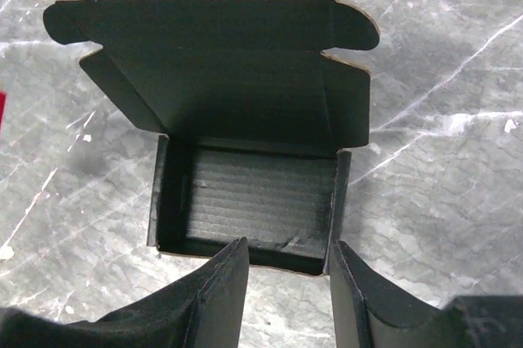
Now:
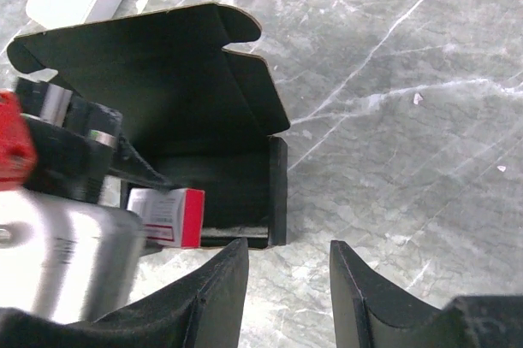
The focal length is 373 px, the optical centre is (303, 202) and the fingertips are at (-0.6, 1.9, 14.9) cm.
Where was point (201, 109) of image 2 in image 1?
[268, 111]
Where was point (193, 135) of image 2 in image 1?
[246, 134]
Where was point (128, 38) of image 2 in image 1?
[205, 22]
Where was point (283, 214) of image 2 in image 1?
[338, 234]
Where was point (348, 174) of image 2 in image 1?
[417, 200]
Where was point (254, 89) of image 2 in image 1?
[344, 101]
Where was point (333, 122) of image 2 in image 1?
[407, 139]
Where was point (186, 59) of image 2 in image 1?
[270, 57]
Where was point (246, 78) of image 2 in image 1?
[338, 88]
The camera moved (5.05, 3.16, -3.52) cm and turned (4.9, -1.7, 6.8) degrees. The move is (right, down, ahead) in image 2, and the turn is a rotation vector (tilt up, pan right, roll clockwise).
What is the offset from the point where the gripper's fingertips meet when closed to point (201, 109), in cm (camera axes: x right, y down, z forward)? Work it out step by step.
In image 1: (268, 111)
Lens distortion: small
Without the rotation = (268, 111) rotated by (-4.9, 1.7, -6.8) degrees = (271, 148)
Shift in x = 271 - 201 = 70 px
Pixels from centre = 271 - 303 = -32 px
Depth = (focal length * move right - pixels from centre * move ahead) / shift = (373 * 5.05 - (-32) * (-3.52)) / 70 = (1883.65 - 112.64) / 70 = 1771.01 / 70 = 25.3 cm
Right of the camera = (x - centre x) * depth / focal length = (201 - 303) * 25.3 / 373 = -6.9 cm
Down from the camera = (y - centre y) * depth / focal length = (109 - 202) * 25.3 / 373 = -6.3 cm
Offset = (right, down, depth) - fingertips = (-6.9, -6.3, 25.3) - (-0.6, 1.9, 14.9) = (-6.3, -8.2, 10.4) cm
Would the fingertips close on that exact spot? no
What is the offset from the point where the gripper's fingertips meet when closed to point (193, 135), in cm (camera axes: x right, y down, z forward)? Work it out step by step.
In image 1: (246, 134)
Lens distortion: small
Without the rotation = (246, 134) rotated by (-4.9, 1.7, -6.8) degrees = (252, 173)
Shift in x = 252 - 193 = 59 px
Pixels from centre = 252 - 303 = -51 px
Depth = (focal length * move right - pixels from centre * move ahead) / shift = (373 * 5.05 - (-51) * (-3.52)) / 59 = (1883.65 - 179.52) / 59 = 1704.13 / 59 = 28.9 cm
Right of the camera = (x - centre x) * depth / focal length = (193 - 303) * 28.9 / 373 = -8.5 cm
Down from the camera = (y - centre y) * depth / focal length = (135 - 202) * 28.9 / 373 = -5.2 cm
Offset = (right, down, depth) - fingertips = (-8.5, -5.2, 28.9) - (-0.6, 1.9, 14.9) = (-7.9, -7.1, 14.0) cm
Would the fingertips close on that exact spot? no
